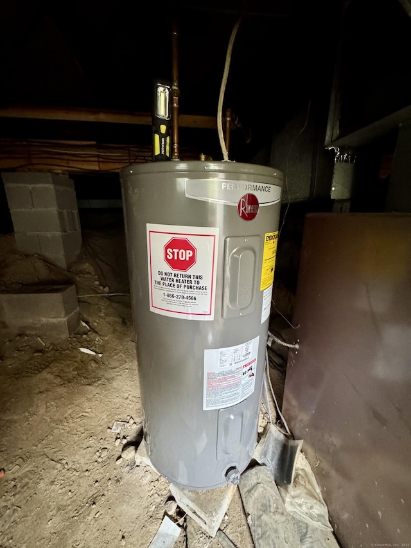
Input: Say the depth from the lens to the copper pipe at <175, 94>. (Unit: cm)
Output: 99.6 cm, roughly.
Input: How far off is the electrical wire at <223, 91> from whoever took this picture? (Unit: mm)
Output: About 891 mm.
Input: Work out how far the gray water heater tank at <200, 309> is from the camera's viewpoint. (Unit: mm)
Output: I'd say 922 mm.
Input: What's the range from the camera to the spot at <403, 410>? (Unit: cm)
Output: I'd say 89.5 cm.
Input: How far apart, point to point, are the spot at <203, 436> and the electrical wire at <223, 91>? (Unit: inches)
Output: Close to 46.6 in.
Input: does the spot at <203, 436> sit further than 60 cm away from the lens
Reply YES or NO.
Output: YES
